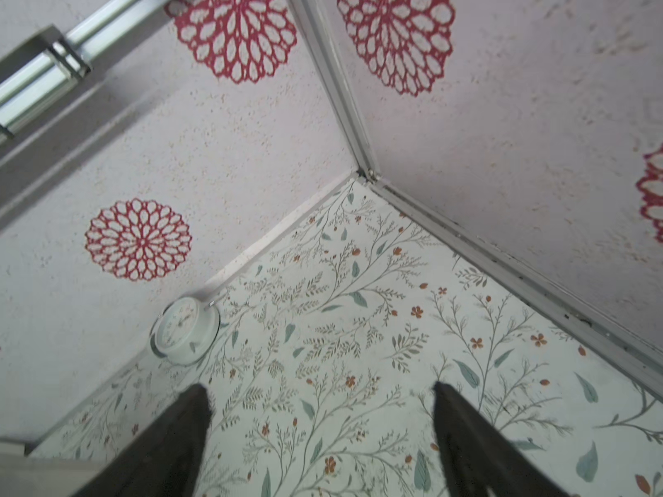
Prompt: Assess if the point at (614,265) is at a larger distance from the camera than the point at (183,457). Yes or no?
Response: yes

Prompt: Assess if the point at (34,421) is at a larger distance from the camera than the point at (451,114). Yes or no?
Response: yes

Prompt: Assess if the point at (527,138) is at a larger distance from the camera than the point at (111,155). Yes or no?
Response: no

Prompt: Can you tell how far the point at (446,264) is from the camera?
Response: The depth is 42 centimeters.

Prompt: Find the real distance, not the image one, between the point at (527,138) and the point at (34,421).
Response: 102 centimeters or so.

Prompt: distance from the point at (183,457) to the point at (451,114)?
Response: Close to 39 centimeters.

Prompt: Please give distance of the point at (446,264) from the point at (614,265).
Response: Best guess: 17 centimeters.

